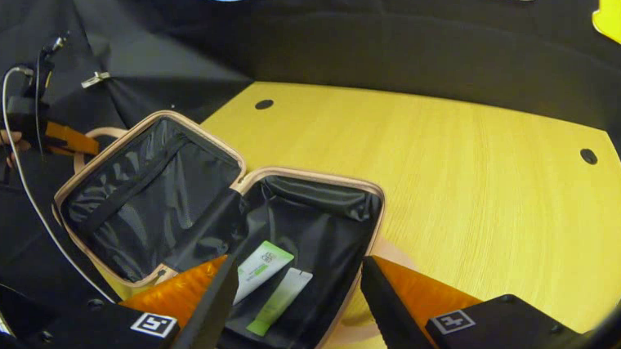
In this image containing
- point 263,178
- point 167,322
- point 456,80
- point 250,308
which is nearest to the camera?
point 167,322

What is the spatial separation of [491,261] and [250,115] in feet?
2.270

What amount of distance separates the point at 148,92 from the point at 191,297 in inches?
33.06

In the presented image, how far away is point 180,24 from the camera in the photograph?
609 millimetres

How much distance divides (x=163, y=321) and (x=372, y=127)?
571mm

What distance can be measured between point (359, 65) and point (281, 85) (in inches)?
12.28

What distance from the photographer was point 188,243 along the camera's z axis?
1.026 feet

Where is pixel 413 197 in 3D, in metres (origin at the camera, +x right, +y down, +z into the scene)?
(0.174, 0.047, 0.422)

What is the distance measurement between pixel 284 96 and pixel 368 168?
0.420 m

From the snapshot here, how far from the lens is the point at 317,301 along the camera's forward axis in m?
0.302

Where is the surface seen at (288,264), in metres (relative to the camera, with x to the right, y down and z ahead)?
(-0.029, 0.145, 0.351)

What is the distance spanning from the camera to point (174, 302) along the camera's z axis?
0.287ft

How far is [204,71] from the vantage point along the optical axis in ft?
2.473

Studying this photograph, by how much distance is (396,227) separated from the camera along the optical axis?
0.388 metres

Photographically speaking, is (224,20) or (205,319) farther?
(224,20)

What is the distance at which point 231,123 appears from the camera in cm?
70.2

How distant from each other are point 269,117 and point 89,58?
62.0cm

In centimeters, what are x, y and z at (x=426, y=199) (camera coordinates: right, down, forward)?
(19.5, 5.2, 41.2)

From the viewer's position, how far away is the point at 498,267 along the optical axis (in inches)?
11.42

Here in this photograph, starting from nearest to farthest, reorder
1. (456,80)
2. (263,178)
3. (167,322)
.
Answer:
(167,322) → (263,178) → (456,80)

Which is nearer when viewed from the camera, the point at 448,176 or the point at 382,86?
the point at 448,176

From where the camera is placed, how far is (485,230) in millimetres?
341

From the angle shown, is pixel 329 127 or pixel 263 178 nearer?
pixel 263 178
